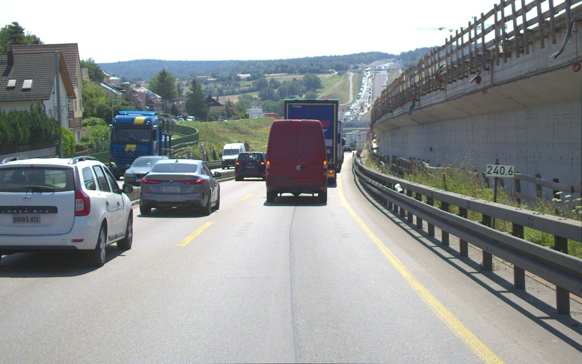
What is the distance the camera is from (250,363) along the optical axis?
7.86 metres

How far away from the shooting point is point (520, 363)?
8.00 meters

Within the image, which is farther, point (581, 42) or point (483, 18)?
point (483, 18)

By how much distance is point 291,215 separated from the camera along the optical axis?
2688cm

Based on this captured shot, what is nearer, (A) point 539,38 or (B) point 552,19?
(B) point 552,19

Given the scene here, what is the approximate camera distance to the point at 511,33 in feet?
91.1

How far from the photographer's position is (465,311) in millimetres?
10748

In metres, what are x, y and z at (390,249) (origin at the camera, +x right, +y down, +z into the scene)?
(1.73, 1.20, 17.66)

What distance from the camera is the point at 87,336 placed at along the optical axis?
896 centimetres

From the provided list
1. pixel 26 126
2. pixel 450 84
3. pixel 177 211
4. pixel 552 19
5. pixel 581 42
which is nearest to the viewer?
pixel 581 42

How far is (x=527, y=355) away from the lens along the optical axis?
332 inches

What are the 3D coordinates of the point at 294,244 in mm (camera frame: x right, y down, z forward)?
(95, 1157, 18324)

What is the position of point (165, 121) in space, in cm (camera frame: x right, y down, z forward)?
(-710, -324, 5944)

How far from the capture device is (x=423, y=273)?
1414cm

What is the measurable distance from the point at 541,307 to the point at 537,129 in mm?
20411

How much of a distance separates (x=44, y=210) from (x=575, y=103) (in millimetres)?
16899

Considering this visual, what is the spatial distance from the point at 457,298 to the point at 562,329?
6.74ft

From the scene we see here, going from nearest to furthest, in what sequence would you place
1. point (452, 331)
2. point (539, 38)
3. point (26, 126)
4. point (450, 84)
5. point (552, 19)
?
point (452, 331), point (552, 19), point (539, 38), point (450, 84), point (26, 126)

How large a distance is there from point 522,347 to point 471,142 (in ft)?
117

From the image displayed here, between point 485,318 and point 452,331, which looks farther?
point 485,318

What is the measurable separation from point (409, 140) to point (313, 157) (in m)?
48.5

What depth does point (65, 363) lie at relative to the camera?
7784 millimetres

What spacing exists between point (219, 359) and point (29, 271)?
679 centimetres
